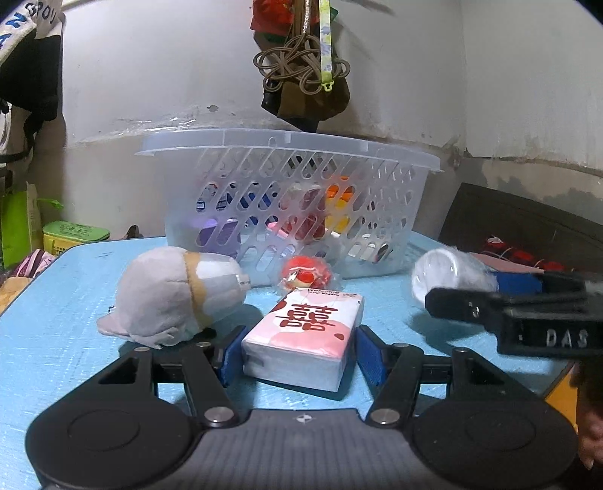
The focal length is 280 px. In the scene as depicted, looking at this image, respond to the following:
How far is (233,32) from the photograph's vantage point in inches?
29.97

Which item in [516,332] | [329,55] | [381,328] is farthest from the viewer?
[329,55]

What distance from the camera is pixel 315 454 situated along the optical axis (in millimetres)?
47

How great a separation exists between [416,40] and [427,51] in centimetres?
7.6

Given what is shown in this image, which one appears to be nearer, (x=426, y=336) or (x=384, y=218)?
(x=426, y=336)

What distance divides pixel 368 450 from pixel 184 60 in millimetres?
1157

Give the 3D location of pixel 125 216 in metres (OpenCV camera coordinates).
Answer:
(-0.672, -0.190, 0.911)

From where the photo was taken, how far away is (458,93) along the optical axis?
3.460ft

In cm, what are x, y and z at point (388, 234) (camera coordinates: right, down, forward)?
(8.5, -3.1, 26.6)

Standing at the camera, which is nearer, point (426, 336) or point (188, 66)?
point (426, 336)

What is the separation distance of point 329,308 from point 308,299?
0.59 inches

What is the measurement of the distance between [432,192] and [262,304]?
1.26 m

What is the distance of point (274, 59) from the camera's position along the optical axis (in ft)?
2.36

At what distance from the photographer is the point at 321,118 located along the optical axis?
80.7 centimetres

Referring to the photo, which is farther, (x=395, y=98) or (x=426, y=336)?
(x=395, y=98)

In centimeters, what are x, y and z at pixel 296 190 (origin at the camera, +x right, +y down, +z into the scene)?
(-0.4, -5.8, 21.1)

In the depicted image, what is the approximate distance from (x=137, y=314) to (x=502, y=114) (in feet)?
4.77

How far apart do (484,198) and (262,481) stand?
1.36m

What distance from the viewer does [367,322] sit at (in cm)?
20.1

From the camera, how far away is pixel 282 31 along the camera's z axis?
2.289ft

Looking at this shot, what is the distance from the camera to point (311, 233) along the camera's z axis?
9.30 inches

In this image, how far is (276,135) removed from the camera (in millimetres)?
181

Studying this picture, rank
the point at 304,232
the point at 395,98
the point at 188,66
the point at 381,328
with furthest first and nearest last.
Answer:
the point at 395,98, the point at 188,66, the point at 304,232, the point at 381,328
